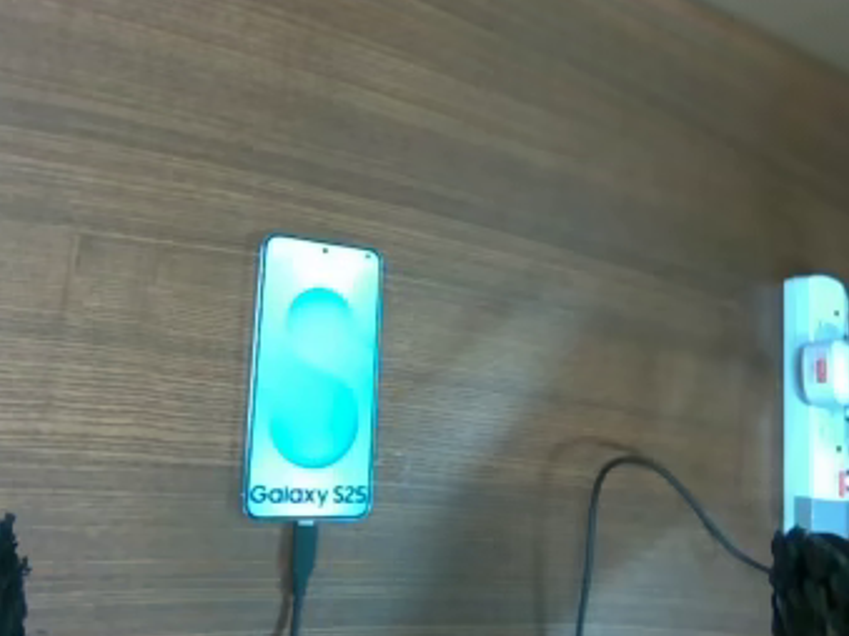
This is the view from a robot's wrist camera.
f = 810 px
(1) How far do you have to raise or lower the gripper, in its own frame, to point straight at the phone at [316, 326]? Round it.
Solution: It's 0.14 m down.
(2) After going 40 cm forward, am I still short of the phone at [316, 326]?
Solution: no
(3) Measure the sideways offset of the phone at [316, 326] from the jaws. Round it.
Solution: Something like 0.05 m left.
